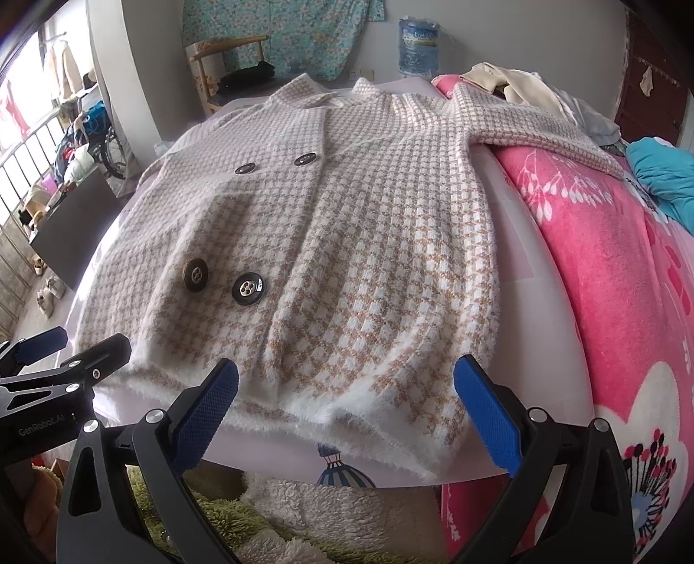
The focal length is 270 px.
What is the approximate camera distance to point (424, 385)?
135 millimetres

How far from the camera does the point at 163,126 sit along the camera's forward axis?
110.9 centimetres

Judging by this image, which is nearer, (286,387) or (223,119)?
(286,387)

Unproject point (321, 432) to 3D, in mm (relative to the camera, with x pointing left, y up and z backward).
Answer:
(13, -84, -139)

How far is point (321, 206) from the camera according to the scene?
9.39 inches

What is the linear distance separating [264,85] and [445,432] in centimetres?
140.8

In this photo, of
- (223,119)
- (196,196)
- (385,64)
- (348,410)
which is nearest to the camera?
(348,410)

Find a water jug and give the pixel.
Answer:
(418, 45)

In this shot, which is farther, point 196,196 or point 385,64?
point 385,64

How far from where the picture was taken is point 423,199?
0.779ft

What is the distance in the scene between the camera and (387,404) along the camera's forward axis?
0.383 feet

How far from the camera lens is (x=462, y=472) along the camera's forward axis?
0.122 metres

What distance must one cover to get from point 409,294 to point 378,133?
0.924 feet

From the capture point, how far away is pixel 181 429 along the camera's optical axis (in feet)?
0.199

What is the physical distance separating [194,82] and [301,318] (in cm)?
193.7

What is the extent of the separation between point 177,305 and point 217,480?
0.138 metres

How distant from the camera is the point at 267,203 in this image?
0.803 feet

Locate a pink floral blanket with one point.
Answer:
(607,269)

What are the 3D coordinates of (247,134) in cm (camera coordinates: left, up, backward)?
(16.5, 25.9, -37.9)
